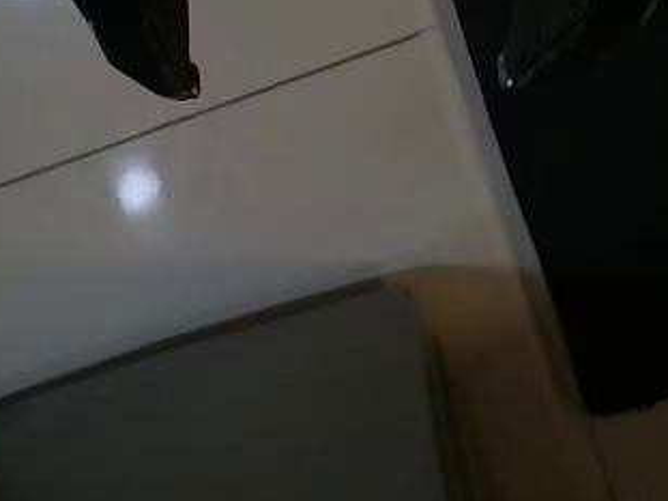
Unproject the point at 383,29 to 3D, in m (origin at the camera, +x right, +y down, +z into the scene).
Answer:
(0.038, -0.171, 0.652)

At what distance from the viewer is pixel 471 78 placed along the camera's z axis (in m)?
0.670

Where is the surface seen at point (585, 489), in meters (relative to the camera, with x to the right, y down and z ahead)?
(0.236, 0.223, 0.842)

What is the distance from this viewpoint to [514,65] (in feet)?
0.363

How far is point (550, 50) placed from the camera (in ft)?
0.316

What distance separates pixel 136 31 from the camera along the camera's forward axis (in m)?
0.085

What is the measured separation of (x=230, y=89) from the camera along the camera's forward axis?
26.29 inches

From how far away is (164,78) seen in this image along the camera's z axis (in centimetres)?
9.7

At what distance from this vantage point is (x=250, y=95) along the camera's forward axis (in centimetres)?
67.4

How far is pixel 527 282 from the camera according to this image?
77.0 centimetres

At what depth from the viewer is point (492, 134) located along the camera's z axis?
2.286 ft
